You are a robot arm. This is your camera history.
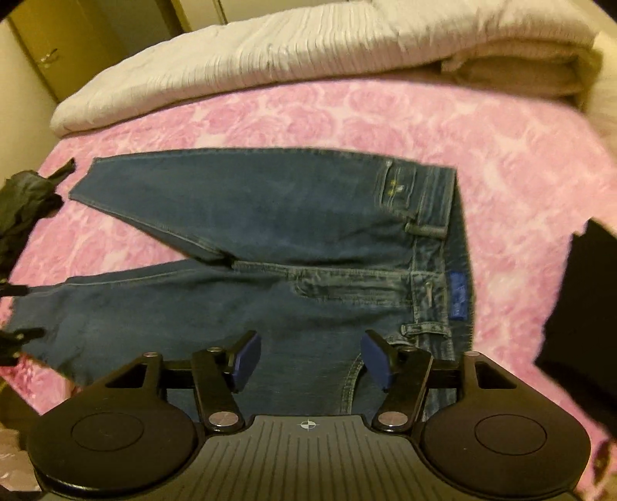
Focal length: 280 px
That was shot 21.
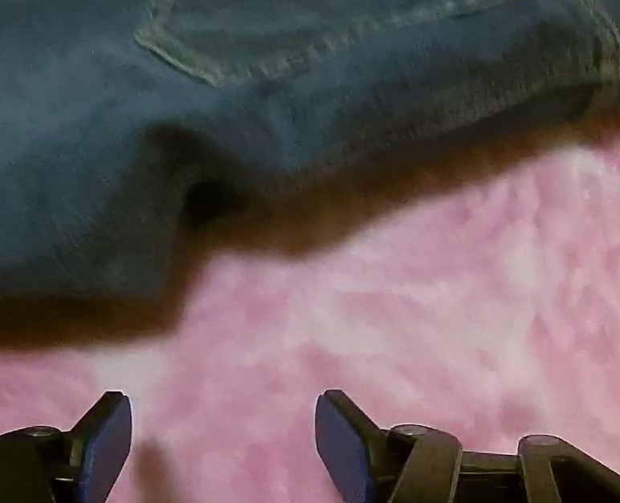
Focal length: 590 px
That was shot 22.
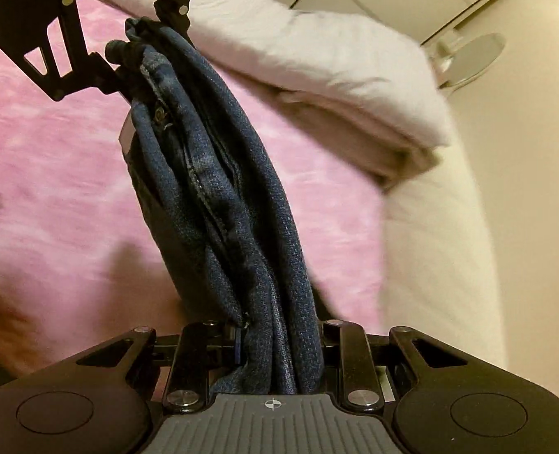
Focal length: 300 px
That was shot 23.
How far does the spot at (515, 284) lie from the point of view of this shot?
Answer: 58.0 cm
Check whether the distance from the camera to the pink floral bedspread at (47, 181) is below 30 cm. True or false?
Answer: false
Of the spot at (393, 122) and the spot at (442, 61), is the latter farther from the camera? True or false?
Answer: true
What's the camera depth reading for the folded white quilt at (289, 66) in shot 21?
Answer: 55.8 cm
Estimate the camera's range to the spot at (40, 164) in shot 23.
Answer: 38.3 cm
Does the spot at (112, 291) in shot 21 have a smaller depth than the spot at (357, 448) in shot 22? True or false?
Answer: false
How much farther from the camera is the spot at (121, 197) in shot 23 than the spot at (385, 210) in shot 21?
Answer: 10.0 cm
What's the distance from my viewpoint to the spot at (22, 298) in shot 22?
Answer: 20.3 cm
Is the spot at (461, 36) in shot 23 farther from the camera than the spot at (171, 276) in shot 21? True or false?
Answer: true
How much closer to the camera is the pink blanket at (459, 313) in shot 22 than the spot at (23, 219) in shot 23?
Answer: 12.4 cm
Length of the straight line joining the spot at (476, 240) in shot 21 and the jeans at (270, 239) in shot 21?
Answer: 27.3 cm
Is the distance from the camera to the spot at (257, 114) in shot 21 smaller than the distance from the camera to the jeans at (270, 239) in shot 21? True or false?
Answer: false
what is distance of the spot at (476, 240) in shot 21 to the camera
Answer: 32.9 cm
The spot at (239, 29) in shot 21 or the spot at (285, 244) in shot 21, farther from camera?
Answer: the spot at (239, 29) in shot 21
